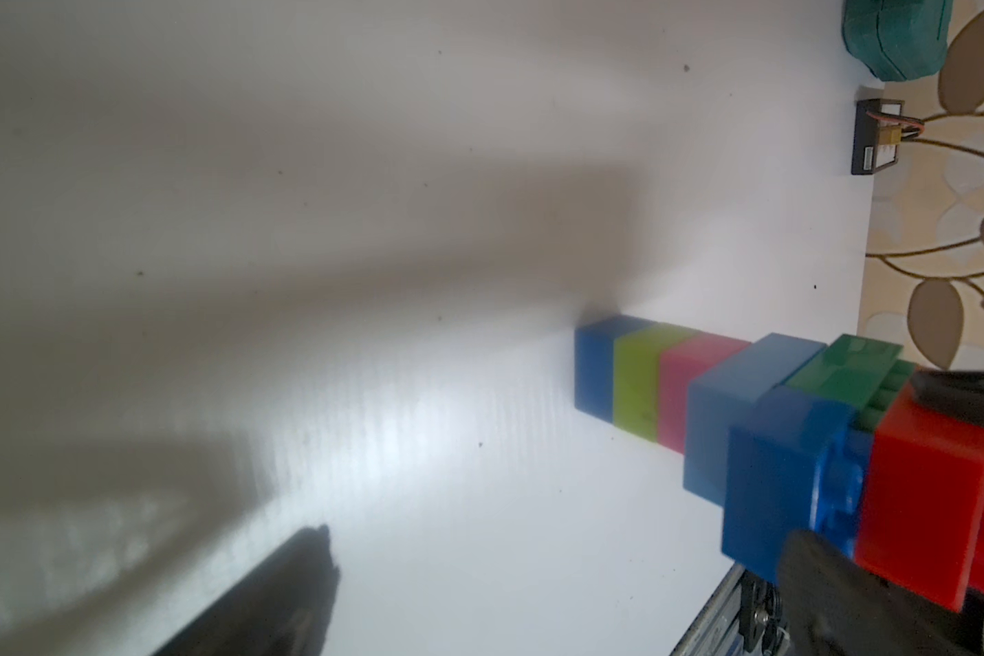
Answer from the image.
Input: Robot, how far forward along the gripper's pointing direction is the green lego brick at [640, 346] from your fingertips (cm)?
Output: approximately 7.2 cm
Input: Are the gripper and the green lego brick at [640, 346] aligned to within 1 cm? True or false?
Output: false
